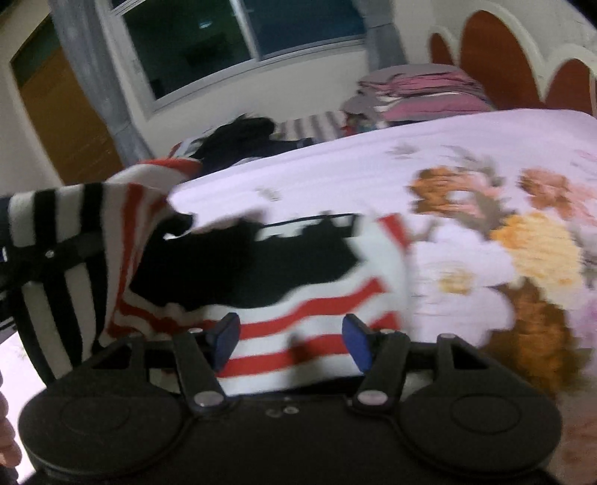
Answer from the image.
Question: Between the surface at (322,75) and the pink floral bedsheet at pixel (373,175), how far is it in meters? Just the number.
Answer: 1.591

